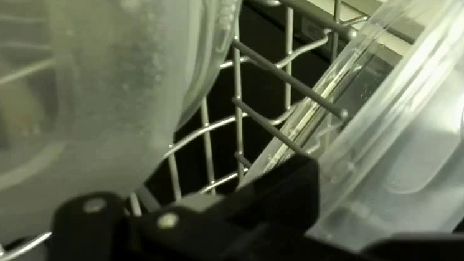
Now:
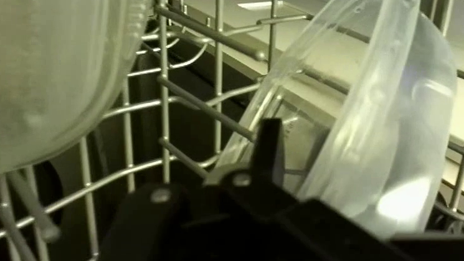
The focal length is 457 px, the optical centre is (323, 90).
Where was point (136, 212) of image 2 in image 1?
on the gripper
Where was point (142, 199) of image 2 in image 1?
on the gripper
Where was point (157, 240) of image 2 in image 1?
on the gripper
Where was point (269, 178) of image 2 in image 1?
on the gripper
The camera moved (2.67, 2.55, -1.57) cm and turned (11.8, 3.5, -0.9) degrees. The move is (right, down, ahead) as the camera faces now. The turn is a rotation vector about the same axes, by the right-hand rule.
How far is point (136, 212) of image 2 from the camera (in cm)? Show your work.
Same point in image 1: it moves with the camera, so can't triangulate
Estimated depth ≈ 10.1 cm
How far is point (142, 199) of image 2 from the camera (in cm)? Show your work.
Same point in image 1: it moves with the camera, so can't triangulate
Estimated depth ≈ 10.5 cm
